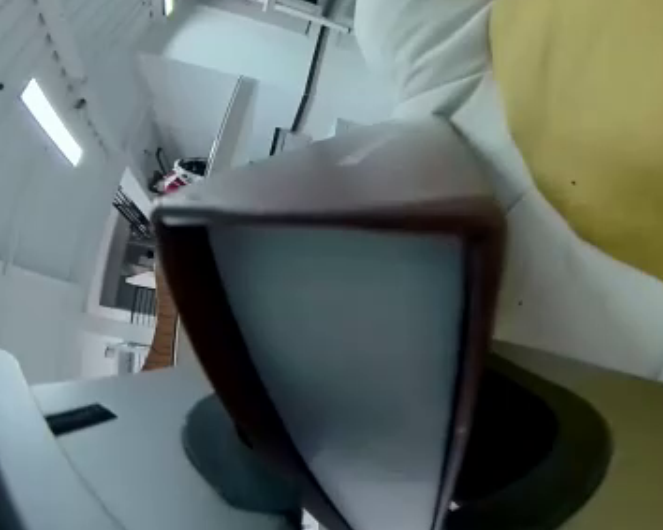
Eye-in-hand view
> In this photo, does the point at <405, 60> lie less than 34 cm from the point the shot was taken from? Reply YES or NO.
YES.
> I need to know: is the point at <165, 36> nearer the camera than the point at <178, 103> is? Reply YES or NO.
YES.
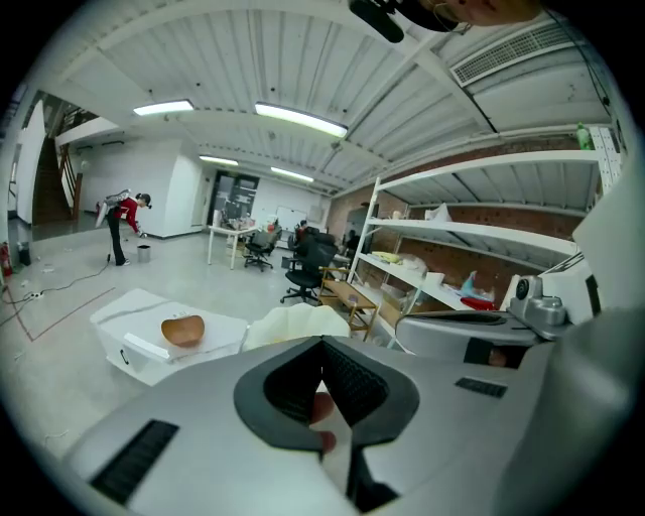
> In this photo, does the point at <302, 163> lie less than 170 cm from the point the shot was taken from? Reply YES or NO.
NO.
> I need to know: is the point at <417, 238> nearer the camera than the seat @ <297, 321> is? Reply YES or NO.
NO.
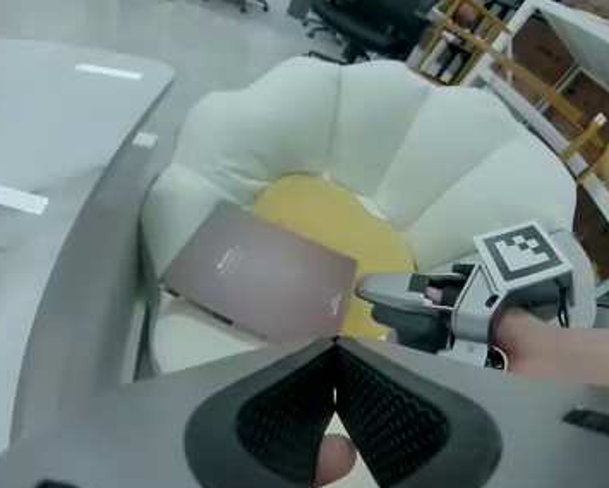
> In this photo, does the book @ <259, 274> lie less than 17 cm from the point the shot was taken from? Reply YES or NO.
NO.
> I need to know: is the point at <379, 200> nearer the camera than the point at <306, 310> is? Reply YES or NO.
NO.
